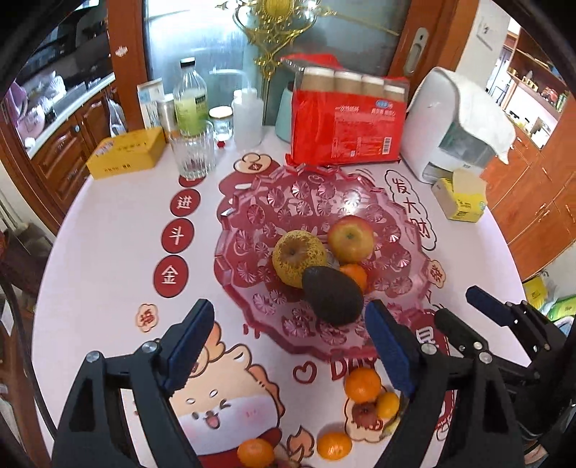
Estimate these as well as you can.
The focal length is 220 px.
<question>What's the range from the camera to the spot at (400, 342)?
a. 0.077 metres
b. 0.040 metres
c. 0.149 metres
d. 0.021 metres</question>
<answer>a. 0.077 metres</answer>
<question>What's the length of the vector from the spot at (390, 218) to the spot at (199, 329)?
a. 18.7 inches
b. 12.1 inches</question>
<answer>b. 12.1 inches</answer>
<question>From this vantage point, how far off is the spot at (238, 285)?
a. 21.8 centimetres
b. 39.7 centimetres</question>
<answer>a. 21.8 centimetres</answer>
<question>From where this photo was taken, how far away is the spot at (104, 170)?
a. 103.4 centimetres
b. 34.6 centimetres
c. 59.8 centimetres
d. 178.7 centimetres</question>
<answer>b. 34.6 centimetres</answer>
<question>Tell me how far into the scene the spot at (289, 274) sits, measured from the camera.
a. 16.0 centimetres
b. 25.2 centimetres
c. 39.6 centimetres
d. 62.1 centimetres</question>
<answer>b. 25.2 centimetres</answer>
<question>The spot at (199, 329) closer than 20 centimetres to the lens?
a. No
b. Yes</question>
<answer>b. Yes</answer>
